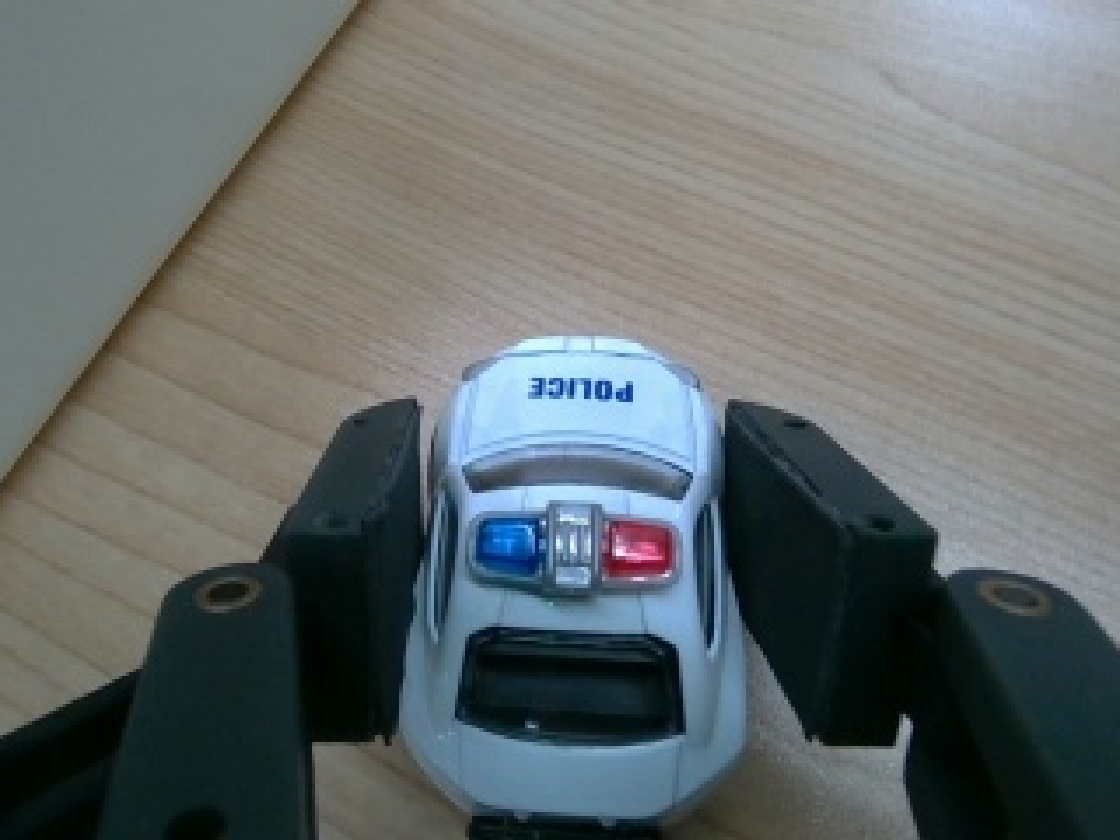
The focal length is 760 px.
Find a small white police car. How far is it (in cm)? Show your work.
Location: (572, 701)
Opposite edges: (418, 581), (729, 581)
Size in pixels = 729 - 418 = 311 px
True size: about 3.6 cm
Distance = focal length * true size / size in pixels = 760 * 3.6 / 311 = 8.8 cm
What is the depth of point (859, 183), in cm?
13.6
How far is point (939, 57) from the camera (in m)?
0.144
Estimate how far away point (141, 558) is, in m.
0.121
